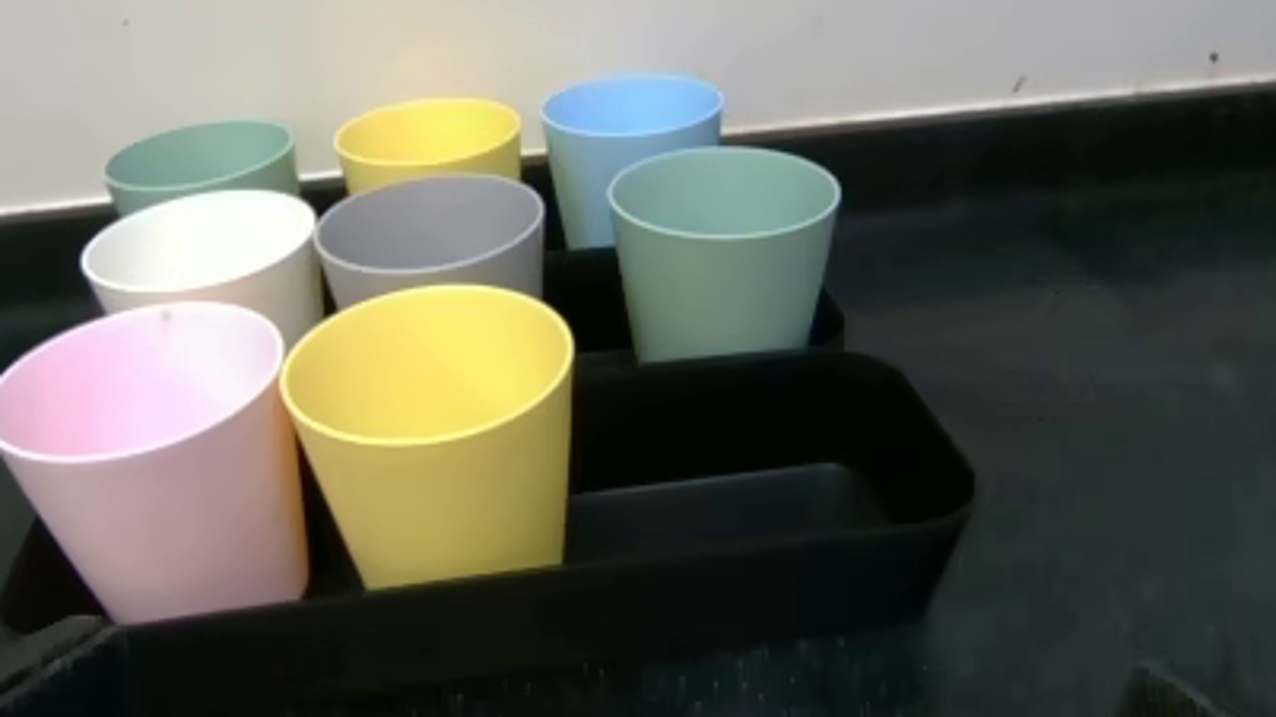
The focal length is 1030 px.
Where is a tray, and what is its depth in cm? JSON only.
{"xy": [769, 474], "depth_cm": 35.3}
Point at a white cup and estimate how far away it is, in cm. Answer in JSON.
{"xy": [214, 245], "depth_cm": 36.8}
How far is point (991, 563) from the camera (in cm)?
31.7
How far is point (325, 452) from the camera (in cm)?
25.2
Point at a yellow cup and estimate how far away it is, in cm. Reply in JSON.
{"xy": [423, 379], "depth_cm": 29.9}
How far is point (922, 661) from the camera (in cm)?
28.7
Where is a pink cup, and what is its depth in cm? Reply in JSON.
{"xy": [134, 417], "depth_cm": 29.7}
